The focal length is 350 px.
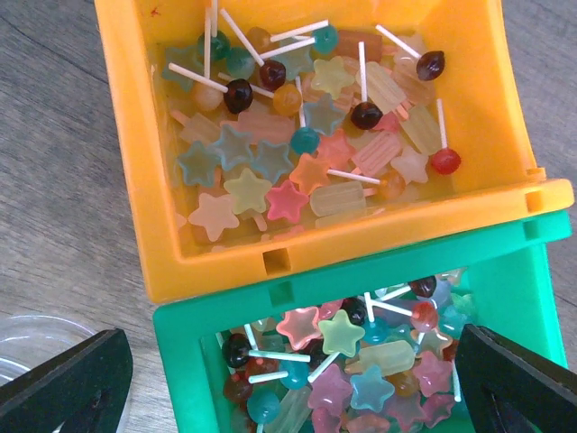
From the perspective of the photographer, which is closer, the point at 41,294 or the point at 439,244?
the point at 439,244

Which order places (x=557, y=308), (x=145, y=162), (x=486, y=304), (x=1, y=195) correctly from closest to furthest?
(x=145, y=162) → (x=1, y=195) → (x=486, y=304) → (x=557, y=308)

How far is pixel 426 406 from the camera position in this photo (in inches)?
7.20

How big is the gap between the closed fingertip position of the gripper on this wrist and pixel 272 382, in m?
0.08

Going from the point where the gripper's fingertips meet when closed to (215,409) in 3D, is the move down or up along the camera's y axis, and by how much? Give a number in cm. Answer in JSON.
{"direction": "down", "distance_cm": 2.1}

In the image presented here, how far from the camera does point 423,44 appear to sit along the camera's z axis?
19.5 cm

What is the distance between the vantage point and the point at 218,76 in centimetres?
16.9

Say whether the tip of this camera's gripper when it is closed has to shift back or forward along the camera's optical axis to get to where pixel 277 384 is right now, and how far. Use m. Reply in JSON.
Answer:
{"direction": "forward", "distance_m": 0.070}

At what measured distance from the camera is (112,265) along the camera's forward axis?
0.534 ft

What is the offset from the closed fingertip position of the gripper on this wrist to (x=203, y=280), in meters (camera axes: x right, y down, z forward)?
(-0.025, -0.018, 0.002)

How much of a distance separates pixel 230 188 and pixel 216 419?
97 mm

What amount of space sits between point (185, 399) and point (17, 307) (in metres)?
0.11

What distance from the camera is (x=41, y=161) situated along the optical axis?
0.16 meters

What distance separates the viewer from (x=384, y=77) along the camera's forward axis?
0.610ft

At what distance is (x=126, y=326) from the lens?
6.43 inches

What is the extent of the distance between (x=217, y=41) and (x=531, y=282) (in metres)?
0.18

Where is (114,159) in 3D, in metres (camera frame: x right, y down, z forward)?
(-0.083, -0.028, 0.164)

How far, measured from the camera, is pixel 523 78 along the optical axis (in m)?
0.22

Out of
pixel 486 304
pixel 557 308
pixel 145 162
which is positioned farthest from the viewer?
pixel 557 308

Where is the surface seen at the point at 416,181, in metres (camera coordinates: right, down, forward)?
(0.067, -0.020, 0.190)

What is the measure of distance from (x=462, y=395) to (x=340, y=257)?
139 mm

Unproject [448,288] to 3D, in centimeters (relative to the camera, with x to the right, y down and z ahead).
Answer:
(8.3, 3.7, 18.8)

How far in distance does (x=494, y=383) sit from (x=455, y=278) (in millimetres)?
121

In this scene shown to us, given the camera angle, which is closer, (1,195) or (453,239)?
(453,239)

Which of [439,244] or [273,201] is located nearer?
[439,244]

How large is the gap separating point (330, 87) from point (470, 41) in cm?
7.0

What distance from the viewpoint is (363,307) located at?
172 millimetres
